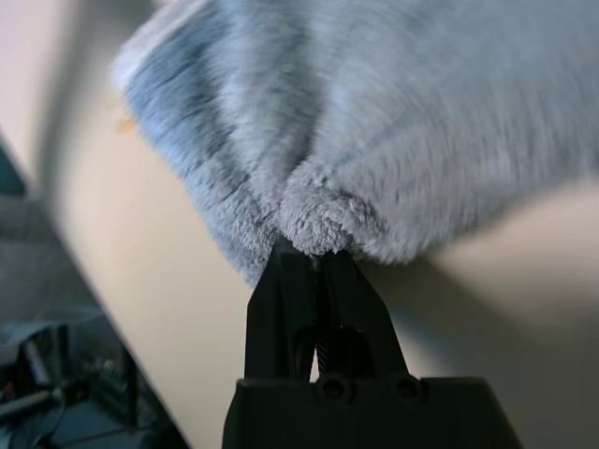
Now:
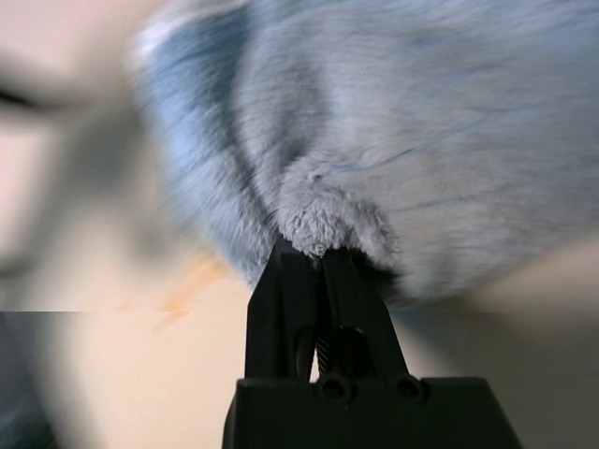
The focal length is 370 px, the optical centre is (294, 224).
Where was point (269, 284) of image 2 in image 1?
on the gripper
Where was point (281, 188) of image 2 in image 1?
moved
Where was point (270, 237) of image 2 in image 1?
moved
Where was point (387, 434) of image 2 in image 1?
on the gripper
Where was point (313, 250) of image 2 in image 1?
moved
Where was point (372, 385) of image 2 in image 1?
on the gripper
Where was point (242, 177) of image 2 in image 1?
moved
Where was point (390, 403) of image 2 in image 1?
on the gripper
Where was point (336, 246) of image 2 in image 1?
moved
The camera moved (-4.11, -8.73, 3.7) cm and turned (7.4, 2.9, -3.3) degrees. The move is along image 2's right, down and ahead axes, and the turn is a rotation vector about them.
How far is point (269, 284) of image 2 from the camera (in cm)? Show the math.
Same point in image 1: it moves with the camera, so can't triangulate
Estimated depth ≈ 9.9 cm
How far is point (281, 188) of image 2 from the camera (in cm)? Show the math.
Same point in image 1: it moved, so can't triangulate
Estimated depth ≈ 12.4 cm
